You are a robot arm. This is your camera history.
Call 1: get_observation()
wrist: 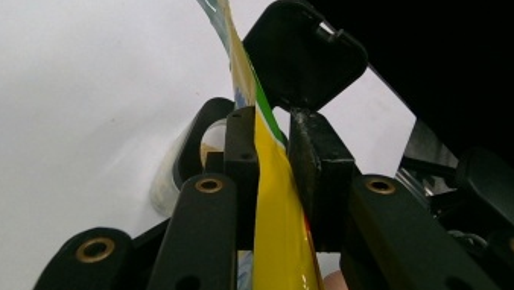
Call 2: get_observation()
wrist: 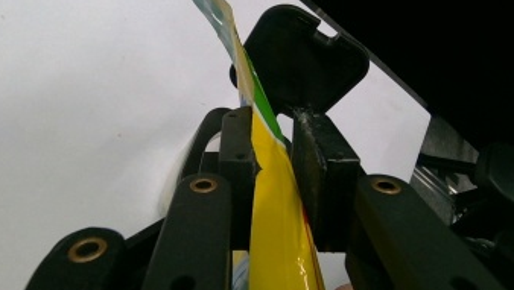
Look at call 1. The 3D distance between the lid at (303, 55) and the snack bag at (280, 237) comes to 15.4 centimeters.
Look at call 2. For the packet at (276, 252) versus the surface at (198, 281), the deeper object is the packet at (276, 252).
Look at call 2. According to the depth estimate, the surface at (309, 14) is 18.4 centimeters from the camera.
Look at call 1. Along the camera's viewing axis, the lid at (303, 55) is 20.7 centimeters out.
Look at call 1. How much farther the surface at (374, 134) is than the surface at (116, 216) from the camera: 18.0 centimeters.
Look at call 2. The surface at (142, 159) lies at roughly 27.3 centimeters from the camera.
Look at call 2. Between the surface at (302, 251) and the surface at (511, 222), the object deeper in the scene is the surface at (511, 222).
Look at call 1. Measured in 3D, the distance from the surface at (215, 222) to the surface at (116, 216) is 21.0 centimeters.
